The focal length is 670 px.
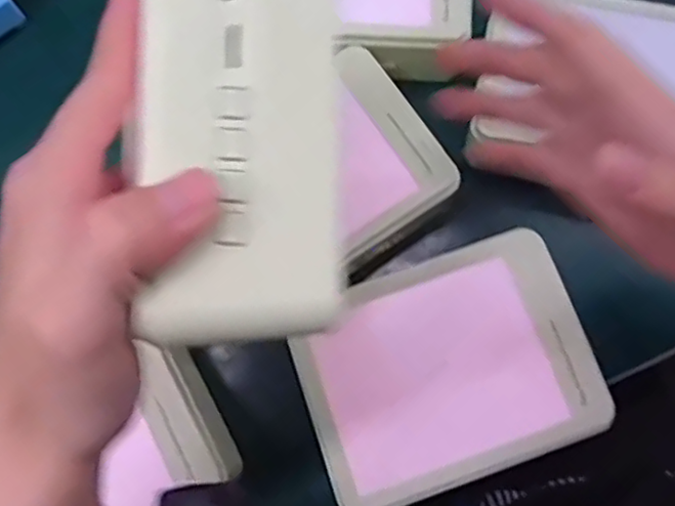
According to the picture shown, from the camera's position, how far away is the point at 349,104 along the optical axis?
0.361m

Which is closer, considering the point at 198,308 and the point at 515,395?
the point at 198,308

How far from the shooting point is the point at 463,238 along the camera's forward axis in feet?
1.317

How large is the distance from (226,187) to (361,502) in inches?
8.00

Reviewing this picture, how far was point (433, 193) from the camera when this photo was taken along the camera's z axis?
357 millimetres

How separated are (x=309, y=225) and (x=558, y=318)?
0.196 metres

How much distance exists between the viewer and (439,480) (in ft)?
1.092

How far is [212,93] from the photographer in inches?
6.88

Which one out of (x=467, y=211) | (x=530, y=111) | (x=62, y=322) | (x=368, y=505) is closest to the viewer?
(x=62, y=322)

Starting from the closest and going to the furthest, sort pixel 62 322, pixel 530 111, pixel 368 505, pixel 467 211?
1. pixel 62 322
2. pixel 530 111
3. pixel 368 505
4. pixel 467 211

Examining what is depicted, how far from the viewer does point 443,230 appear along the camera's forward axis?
0.402m

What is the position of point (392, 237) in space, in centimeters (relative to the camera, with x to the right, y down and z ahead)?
(3.1, -1.0, 37.4)

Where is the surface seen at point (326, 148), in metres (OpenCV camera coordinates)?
(-0.003, -0.030, 0.187)

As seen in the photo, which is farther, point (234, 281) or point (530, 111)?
point (530, 111)

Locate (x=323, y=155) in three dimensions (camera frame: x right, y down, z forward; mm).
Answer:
(-4, -28, 186)

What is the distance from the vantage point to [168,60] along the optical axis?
17.2cm

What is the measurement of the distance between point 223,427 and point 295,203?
0.233m

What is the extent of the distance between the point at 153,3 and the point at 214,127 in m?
0.036

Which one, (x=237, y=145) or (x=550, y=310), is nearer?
(x=237, y=145)

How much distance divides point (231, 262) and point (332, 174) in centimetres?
3.7

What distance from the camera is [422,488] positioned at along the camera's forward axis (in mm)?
331

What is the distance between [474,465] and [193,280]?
0.213 m

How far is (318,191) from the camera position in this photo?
0.186m
